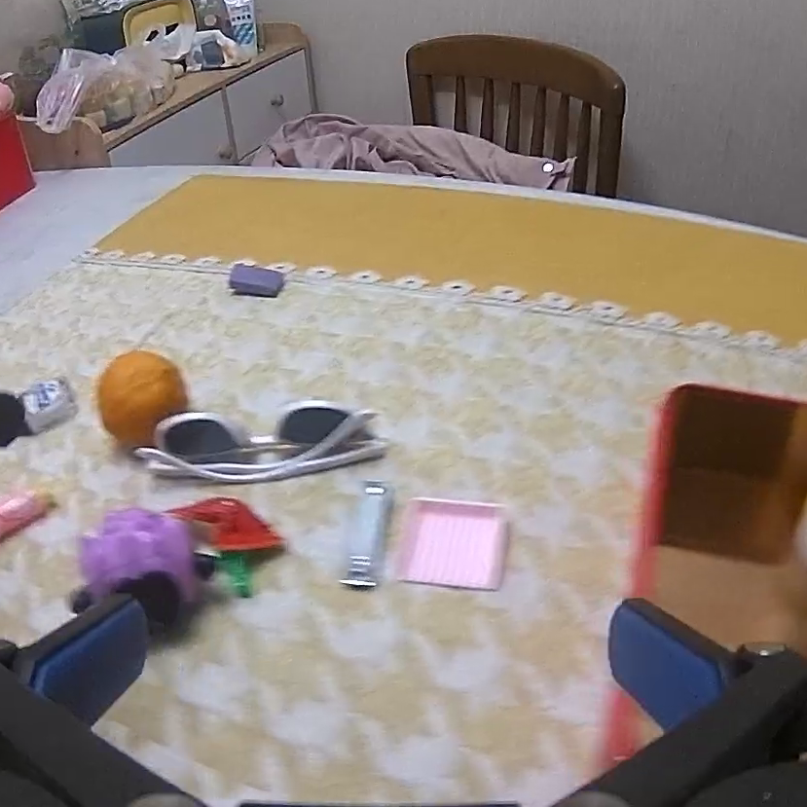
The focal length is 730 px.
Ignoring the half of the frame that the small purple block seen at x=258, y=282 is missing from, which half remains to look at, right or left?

Left

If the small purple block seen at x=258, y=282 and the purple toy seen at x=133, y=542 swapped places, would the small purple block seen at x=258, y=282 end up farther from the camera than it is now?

No

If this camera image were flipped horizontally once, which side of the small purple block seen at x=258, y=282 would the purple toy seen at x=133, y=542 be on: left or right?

Right

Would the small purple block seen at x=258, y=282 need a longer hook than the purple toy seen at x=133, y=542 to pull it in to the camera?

Yes

